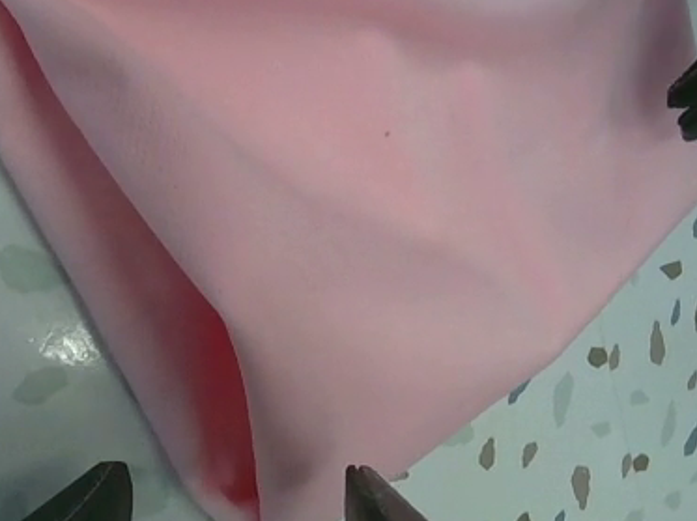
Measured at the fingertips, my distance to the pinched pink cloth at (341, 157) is 8 cm.
